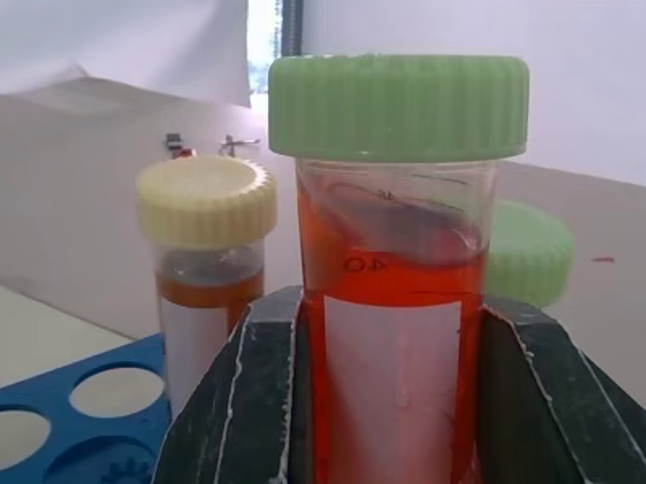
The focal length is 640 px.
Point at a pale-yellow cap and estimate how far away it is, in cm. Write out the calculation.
Position in the image: (204, 202)
Opposite edges: (138, 202), (275, 202)
Span in the image = 275 − 138 = 137 px
Physical span ≈ 3.1 cm
Distance = focal length × physical span / span in the image = 640 × 3.1 / 137 = 14.5 cm
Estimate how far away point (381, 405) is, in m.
0.081
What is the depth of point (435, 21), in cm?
84.1
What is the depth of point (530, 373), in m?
0.070
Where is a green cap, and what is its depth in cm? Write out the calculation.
Position in the image: (339, 108)
Opposite edges: (270, 108), (527, 108)
Span in the image = 527 − 270 = 257 px
Physical span ≈ 3.1 cm
Distance = focal length × physical span / span in the image = 640 × 3.1 / 257 = 7.7 cm
